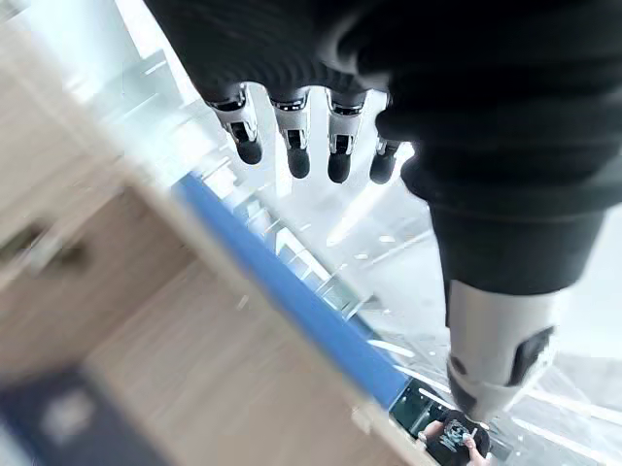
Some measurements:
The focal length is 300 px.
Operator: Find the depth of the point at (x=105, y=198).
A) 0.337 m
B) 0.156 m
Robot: A) 0.337 m
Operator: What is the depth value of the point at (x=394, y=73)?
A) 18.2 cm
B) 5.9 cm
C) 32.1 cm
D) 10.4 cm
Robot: B) 5.9 cm
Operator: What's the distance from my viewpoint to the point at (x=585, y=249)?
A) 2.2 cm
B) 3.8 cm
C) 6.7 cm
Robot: C) 6.7 cm
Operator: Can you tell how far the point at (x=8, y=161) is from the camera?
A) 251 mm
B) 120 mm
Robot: A) 251 mm
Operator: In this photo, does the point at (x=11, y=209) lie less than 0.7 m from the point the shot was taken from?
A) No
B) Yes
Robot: B) Yes
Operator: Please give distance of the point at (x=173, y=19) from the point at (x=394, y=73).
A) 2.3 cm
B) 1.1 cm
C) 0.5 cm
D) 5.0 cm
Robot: D) 5.0 cm
